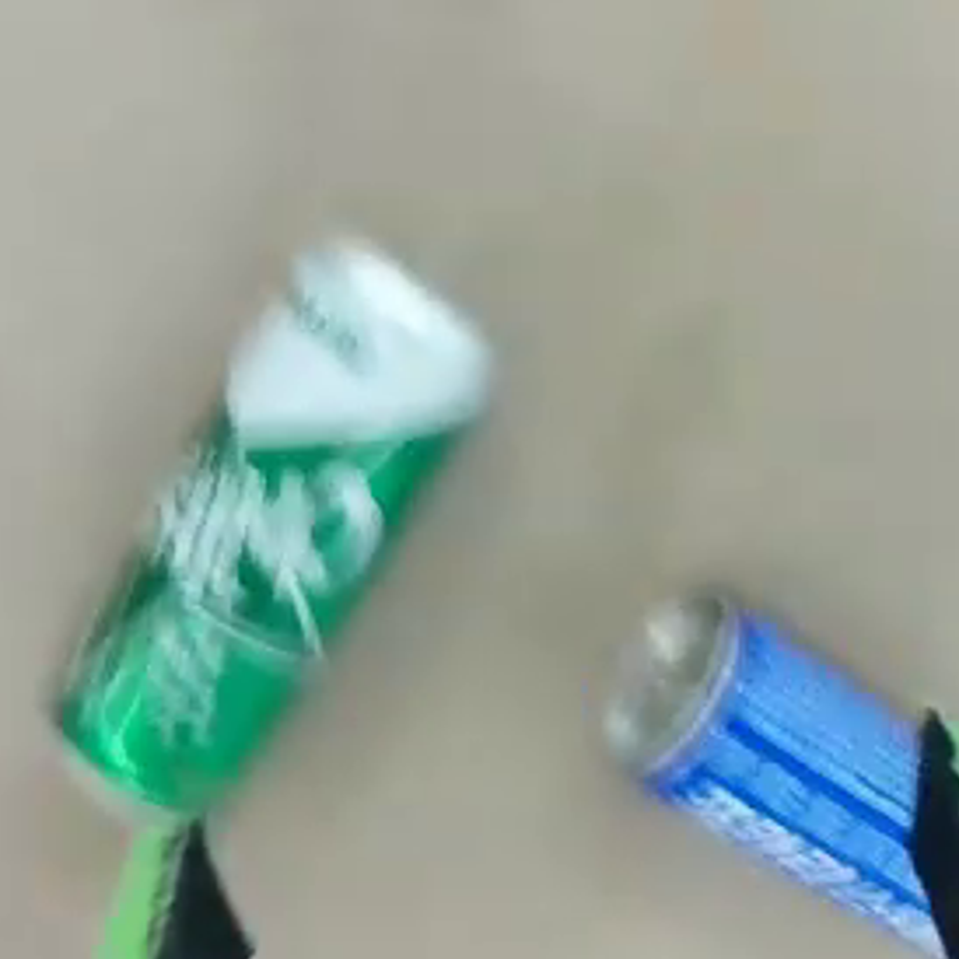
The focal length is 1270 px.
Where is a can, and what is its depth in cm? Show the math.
Pixel: (355, 390)
Endpoints: (99, 786), (420, 285)
Size in the image = √((420 − 99)² + (786 − 285)²) = 595 px
Physical size ≈ 13.5 cm
Distance = focal length × physical size ÷ size in the image = 1270 × 13.5 ÷ 595 = 28.8 cm
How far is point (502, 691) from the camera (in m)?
0.34
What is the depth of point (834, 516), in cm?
34.5
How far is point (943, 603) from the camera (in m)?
0.35
